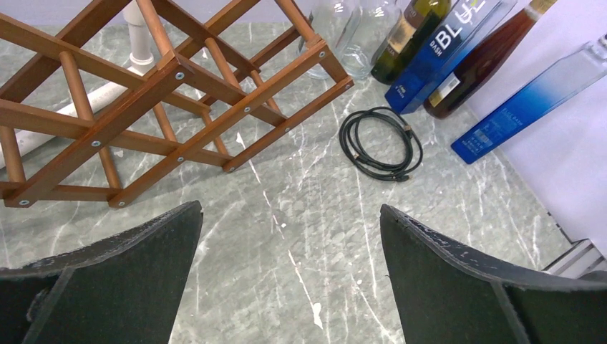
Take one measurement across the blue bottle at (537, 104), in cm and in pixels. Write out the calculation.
Physical size ≈ 5.9 cm
Endpoints: (525, 86), (544, 115)
Size in the image = √((544 - 525)² + (115 - 86)²) = 35 px
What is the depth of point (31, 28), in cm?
28.3
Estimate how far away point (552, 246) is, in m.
0.637
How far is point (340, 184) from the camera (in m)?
0.540
